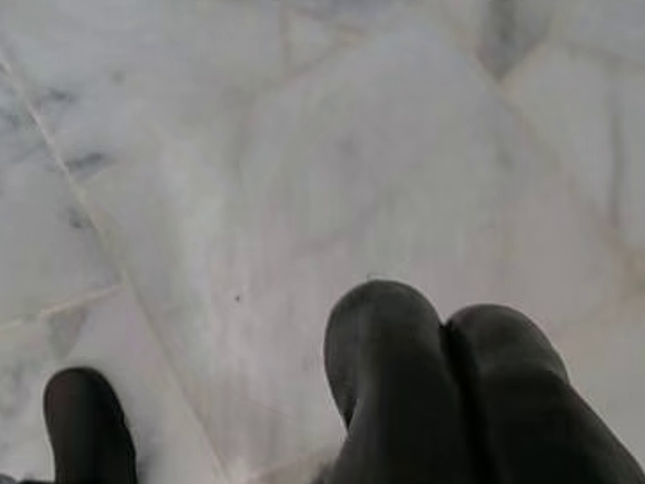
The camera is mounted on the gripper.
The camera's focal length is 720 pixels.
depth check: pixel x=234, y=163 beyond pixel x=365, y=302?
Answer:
yes
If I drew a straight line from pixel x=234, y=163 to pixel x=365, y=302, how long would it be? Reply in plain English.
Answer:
It comes to 21.6in.
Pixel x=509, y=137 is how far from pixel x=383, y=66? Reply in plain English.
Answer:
I get 4.8in.
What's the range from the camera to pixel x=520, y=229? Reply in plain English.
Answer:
The camera is 23.4in from pixel x=520, y=229.
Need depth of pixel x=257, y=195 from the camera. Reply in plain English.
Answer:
Its depth is about 24.6in.
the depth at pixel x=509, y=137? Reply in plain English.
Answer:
23.7in, roughly.
